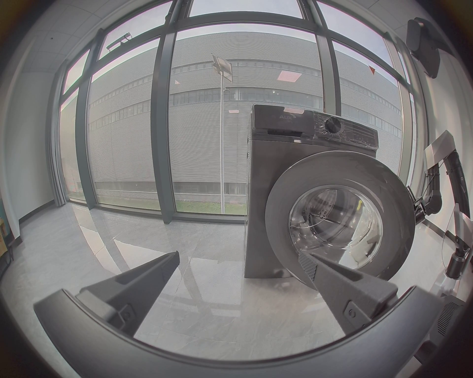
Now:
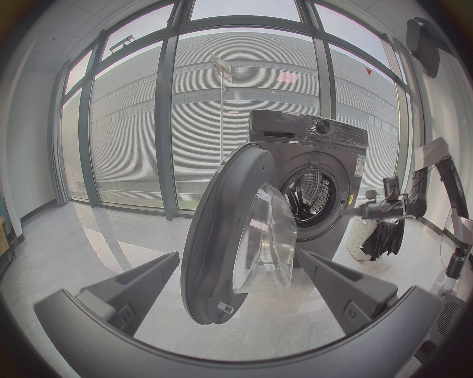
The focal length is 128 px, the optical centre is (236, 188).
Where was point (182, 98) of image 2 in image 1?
[181, 98]
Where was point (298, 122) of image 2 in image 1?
[305, 120]
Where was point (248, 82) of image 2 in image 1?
[249, 80]
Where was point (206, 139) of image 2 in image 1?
[206, 140]
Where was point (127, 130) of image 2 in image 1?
[124, 130]
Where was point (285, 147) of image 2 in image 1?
[291, 147]
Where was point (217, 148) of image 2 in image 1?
[217, 147]
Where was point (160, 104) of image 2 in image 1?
[157, 102]
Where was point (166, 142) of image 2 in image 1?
[164, 142]
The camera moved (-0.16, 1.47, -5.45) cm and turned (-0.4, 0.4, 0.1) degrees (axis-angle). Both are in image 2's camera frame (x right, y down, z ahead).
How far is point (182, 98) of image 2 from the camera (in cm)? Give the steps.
Same point in image 1: (181, 98)
Lens distortion: too large to triangulate
Estimated depth ≈ 96.8 cm
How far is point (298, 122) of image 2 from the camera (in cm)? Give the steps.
Same point in image 1: (305, 120)
Lens distortion: too large to triangulate
Estimated depth ≈ 42.2 cm
